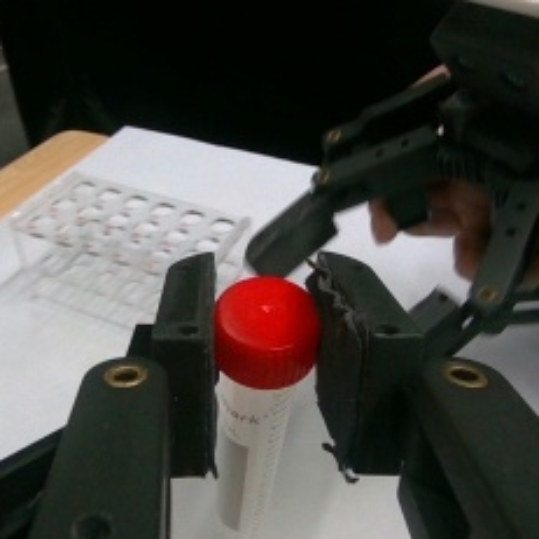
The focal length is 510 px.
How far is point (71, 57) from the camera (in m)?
1.357
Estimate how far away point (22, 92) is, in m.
1.479
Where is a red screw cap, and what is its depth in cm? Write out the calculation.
Pixel: (267, 320)
Edges: (267, 276), (267, 388)
Size in the image = 388 − 276 = 112 px
Physical size ≈ 2.0 cm
Depth = focal length × physical size / size in the image = 510 × 2.0 / 112 = 9.1 cm
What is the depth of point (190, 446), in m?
0.078
